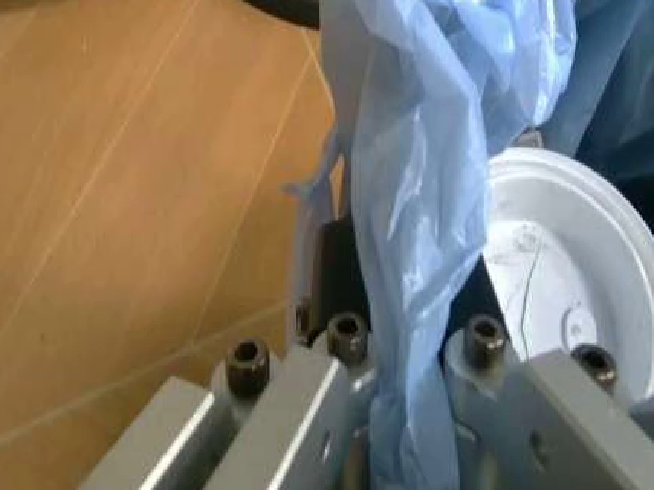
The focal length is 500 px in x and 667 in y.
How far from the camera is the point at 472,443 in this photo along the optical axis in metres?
0.09

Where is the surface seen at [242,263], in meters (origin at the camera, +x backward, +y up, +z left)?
(-0.479, -0.012, 0.081)

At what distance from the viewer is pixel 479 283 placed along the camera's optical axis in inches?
4.15

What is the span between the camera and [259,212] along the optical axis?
499mm

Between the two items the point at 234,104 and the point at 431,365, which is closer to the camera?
the point at 431,365

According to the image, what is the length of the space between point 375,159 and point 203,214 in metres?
0.42

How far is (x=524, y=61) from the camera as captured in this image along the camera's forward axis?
102mm

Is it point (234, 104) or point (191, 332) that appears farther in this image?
point (234, 104)

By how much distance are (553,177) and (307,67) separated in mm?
440

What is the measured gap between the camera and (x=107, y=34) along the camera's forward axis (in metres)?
0.54

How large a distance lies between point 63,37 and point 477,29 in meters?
0.56

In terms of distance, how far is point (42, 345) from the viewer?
425 millimetres

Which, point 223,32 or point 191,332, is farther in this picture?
point 223,32

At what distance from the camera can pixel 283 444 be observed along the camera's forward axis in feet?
0.23

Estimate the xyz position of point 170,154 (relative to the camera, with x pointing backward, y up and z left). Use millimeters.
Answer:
(-504, 69, 159)

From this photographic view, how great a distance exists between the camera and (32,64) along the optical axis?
1.686 ft

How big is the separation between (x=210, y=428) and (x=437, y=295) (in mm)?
43

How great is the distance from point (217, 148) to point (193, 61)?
91 mm

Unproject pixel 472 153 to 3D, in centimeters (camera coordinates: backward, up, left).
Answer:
(-8.2, 1.2, -2.5)

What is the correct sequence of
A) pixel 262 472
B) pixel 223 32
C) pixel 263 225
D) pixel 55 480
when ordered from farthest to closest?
pixel 223 32 > pixel 263 225 > pixel 55 480 > pixel 262 472

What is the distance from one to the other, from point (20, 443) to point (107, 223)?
0.15 meters

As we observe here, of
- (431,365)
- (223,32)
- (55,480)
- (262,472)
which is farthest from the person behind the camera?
(223,32)

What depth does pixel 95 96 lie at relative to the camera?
1.683ft
